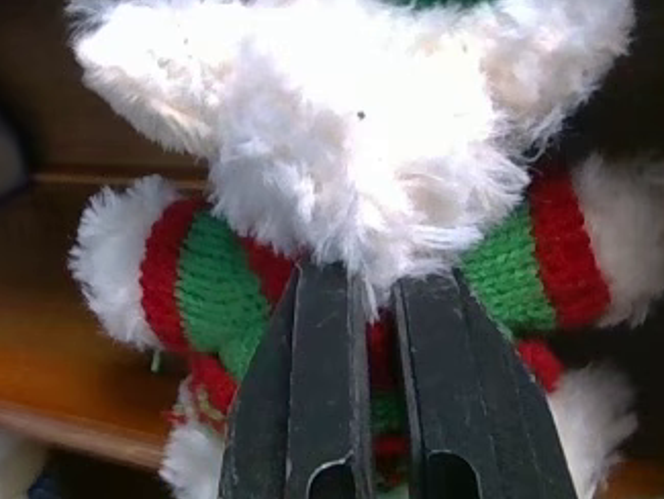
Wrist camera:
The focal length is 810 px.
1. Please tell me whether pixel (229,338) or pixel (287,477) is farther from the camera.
Pixel (229,338) is the farther one.
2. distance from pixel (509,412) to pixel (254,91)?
I get 6cm.
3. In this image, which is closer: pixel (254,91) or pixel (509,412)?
Closer: pixel (509,412)
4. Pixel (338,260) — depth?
11cm or so.
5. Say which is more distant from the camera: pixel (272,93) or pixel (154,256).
Pixel (154,256) is the farther one.
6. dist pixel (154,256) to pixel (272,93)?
roughly 5cm
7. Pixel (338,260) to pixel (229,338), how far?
My estimate is 4cm.
